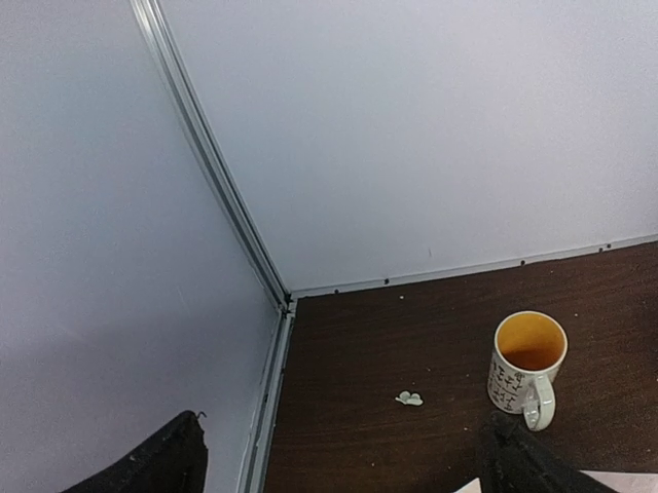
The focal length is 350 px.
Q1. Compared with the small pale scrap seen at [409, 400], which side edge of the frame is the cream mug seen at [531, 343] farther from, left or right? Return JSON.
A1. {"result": "left"}

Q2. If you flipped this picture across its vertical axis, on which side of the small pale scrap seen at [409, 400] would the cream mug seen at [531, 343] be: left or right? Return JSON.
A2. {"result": "left"}

